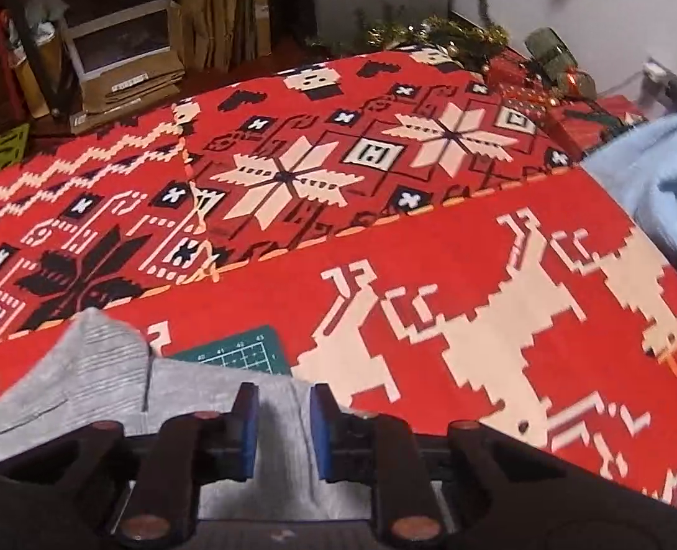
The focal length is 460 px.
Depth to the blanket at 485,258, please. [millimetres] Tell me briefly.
The z-distance from the camera to the blanket at 485,258 is 255 millimetres.

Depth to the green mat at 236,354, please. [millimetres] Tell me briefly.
The z-distance from the camera to the green mat at 236,354 is 220 millimetres.

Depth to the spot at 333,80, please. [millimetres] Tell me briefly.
The z-distance from the camera to the spot at 333,80 is 392 millimetres.

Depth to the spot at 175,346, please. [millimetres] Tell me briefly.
The z-distance from the camera to the spot at 175,346 is 226 millimetres.

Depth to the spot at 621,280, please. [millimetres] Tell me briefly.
The z-distance from the camera to the spot at 621,280 is 240 millimetres.

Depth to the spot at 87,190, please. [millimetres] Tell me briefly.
The z-distance from the camera to the spot at 87,190 is 314 millimetres.

